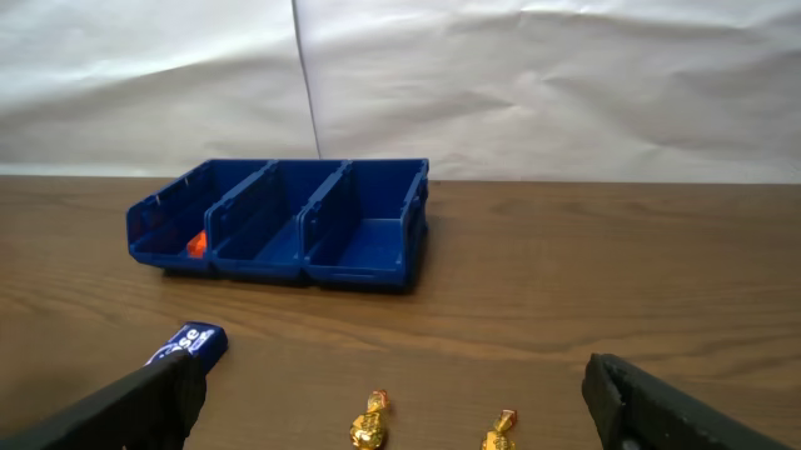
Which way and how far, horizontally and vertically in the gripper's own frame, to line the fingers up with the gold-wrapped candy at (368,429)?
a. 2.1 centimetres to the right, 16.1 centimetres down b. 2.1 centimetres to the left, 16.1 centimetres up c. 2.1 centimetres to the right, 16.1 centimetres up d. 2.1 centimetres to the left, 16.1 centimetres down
d
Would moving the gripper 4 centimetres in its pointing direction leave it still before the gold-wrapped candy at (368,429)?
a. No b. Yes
b
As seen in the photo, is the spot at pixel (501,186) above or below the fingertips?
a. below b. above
b
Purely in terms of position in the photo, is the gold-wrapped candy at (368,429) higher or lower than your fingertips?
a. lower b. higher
a
